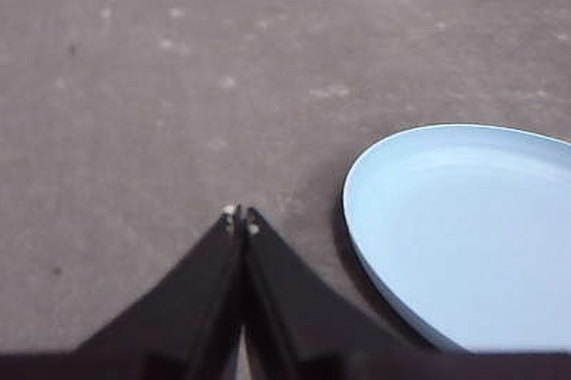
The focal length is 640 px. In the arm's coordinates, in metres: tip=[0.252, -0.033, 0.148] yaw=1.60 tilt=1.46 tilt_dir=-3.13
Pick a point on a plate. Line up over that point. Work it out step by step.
Plate: at (520, 260)
Going straight down, the gripper lands: below the picture
Offset right in the picture ≈ 0.158 m
Offset up in the picture ≈ 0.155 m
Picture right, in the arm's axes = (cos(yaw), sin(yaw)) = (cos(1.60), sin(1.60)) = (-0.029, 1.000)
Picture up, in the arm's axes = (-sin(yaw), cos(yaw)) = (-1.000, -0.029)
Move = offset right × picture right + offset up × picture up = 0.158 × (-0.029, 1.000) + 0.155 × (-1.000, -0.029) = (-0.160, 0.154) m
Goal = tip + move = (0.252, -0.033) + (-0.160, 0.154) = (0.092, 0.121) m
Distance to move = √((-0.160)² + 0.154²) = 0.222 m
Lined up before the move (within 0.02 m)? 0.222 ≥ 0.02, so no
